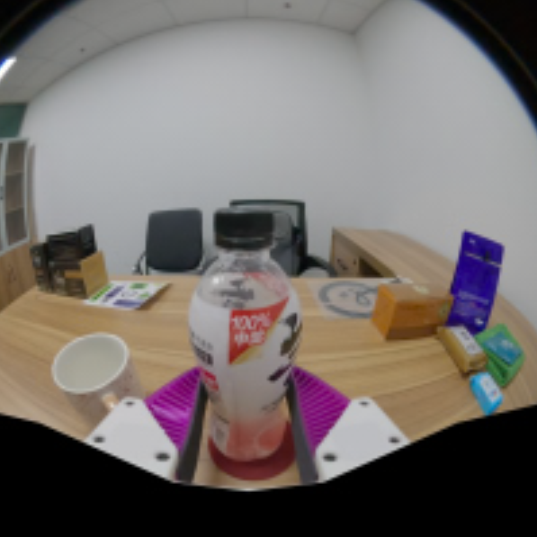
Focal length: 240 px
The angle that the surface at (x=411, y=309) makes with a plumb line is 5°.
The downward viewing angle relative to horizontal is 20°.
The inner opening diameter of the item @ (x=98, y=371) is 85 millimetres.
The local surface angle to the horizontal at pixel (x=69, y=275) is 89°.
